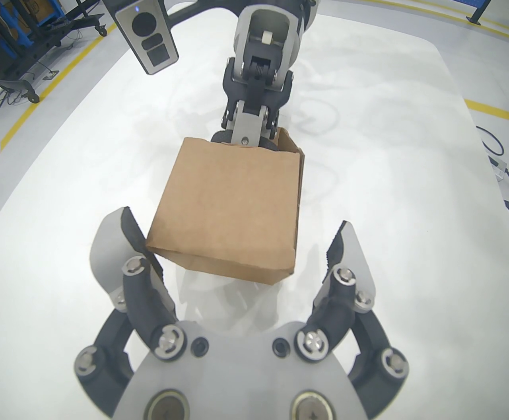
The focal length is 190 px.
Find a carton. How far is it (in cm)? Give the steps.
Position in the image: (230, 199)
Edge pixels: (165, 188), (298, 212)
Apparent size = sqrt((298 - 165)**2 + (212 - 188)**2) = 135 px
Actual size ~ 7.8 cm
Depth = focal length * actual size / apparent size = 190 * 7.8 / 135 = 11.0 cm
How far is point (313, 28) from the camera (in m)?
0.354
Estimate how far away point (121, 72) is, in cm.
29.8
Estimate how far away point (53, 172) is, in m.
0.220
